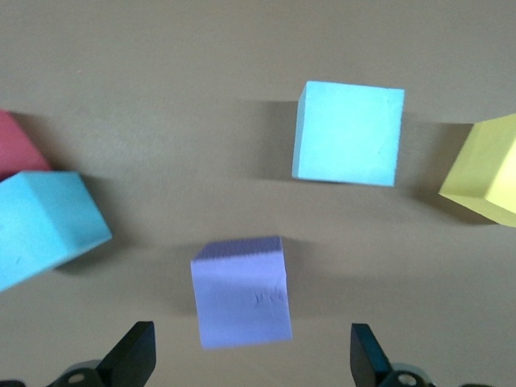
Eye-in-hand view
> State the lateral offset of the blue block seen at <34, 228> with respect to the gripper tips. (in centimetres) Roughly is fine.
Roughly 14cm to the left.
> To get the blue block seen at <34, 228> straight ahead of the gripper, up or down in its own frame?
You'd move up.
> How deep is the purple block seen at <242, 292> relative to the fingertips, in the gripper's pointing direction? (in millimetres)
About 54mm along the axis.
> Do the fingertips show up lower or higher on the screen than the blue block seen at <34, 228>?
In the picture, the fingertips appear lower than the blue block seen at <34, 228>.
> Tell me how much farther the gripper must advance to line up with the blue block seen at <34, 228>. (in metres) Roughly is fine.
The blue block seen at <34, 228>: 0.05m.
